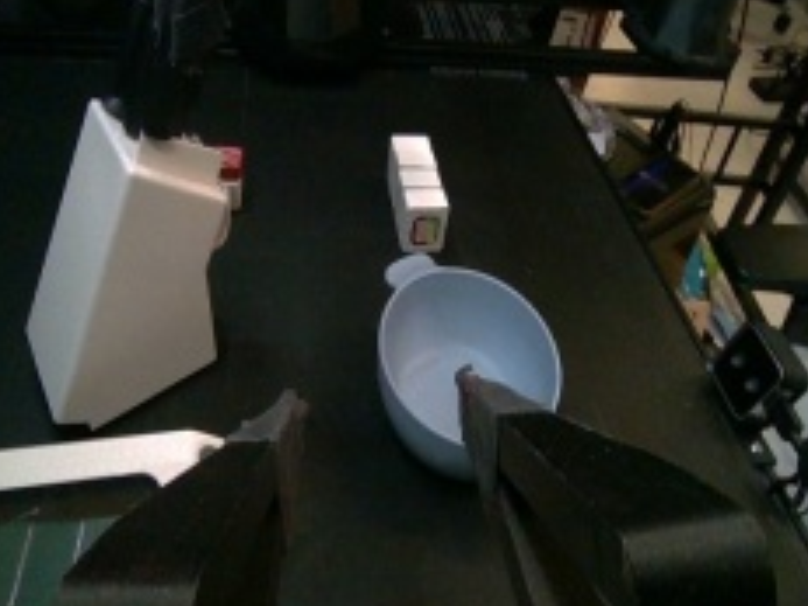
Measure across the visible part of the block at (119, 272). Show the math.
Actual size ~ 10.8 cm
Endpoints: (46, 252), (207, 297)
Apparent size = sqrt((207 - 46)**2 + (297 - 252)**2) = 167 px
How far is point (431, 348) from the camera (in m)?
0.424
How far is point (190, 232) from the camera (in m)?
0.344
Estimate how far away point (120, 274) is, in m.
0.328
